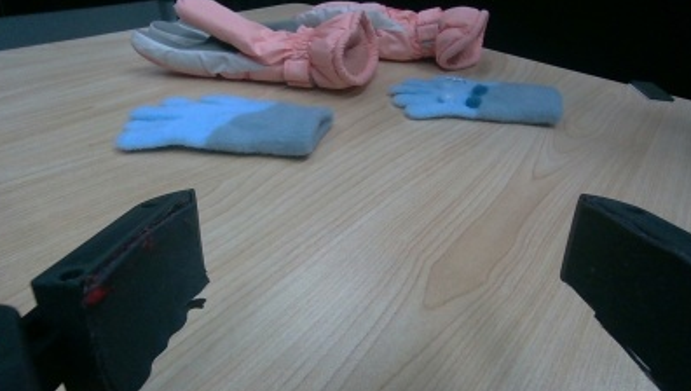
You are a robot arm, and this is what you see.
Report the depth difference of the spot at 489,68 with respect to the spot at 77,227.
Roughly 211 mm farther from the camera.
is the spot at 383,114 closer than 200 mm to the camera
no
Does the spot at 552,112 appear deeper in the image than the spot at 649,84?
no
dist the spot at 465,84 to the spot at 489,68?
90 mm
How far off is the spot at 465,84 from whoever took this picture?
About 323 mm.
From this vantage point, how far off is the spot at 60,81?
Approximately 319 mm.
